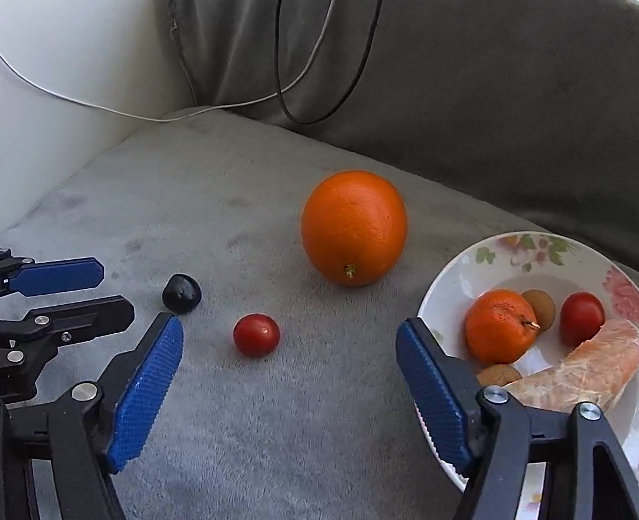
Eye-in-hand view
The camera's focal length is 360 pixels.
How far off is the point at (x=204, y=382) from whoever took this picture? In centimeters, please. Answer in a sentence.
From the lens, the point at (x=204, y=382) is about 18.4 centimeters away.
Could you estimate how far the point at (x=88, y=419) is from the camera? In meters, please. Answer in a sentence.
Relative to the camera, the point at (x=88, y=419) sits at a depth of 0.061 meters.
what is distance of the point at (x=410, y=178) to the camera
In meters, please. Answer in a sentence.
The point at (x=410, y=178) has a depth from the camera of 0.290 meters.
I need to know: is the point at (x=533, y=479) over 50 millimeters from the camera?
Yes
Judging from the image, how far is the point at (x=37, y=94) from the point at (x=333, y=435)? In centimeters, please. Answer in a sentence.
In the real scene, the point at (x=37, y=94) and the point at (x=333, y=435) are separated by 38.5 centimeters, point to point.
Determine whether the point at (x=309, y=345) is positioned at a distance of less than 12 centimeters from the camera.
No
